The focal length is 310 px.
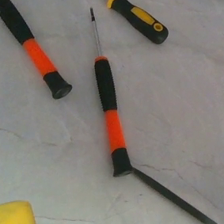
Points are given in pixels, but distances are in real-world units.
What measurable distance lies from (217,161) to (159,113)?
63 mm

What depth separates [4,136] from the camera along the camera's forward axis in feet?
0.740

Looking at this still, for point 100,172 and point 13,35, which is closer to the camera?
point 100,172

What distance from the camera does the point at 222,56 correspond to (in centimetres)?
28.9

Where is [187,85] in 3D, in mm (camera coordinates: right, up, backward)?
(67, 24, -269)

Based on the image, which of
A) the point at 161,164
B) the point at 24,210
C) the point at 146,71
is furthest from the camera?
the point at 146,71

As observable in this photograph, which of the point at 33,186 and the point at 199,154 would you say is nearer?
the point at 33,186

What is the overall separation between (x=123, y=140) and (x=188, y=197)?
67mm

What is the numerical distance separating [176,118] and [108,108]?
6.0 cm

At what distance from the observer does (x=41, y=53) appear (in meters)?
0.241

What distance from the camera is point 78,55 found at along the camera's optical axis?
25.8 cm

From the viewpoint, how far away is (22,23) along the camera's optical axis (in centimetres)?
24.6

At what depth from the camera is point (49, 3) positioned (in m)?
0.269

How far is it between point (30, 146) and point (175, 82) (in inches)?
5.03

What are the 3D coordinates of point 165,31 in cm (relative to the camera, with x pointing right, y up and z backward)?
(4.7, 7.1, -26.8)

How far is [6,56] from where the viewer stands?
0.245 meters

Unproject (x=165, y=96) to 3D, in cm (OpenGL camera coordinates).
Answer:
(4.6, 1.3, -26.1)

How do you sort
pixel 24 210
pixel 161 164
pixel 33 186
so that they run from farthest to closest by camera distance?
pixel 161 164 → pixel 33 186 → pixel 24 210

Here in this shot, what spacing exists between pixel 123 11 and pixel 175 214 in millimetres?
174

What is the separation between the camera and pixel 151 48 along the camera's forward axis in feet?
0.902

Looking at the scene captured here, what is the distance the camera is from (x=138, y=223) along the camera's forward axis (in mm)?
222

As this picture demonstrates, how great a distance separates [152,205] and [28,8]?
184mm

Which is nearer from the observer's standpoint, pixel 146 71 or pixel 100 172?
pixel 100 172
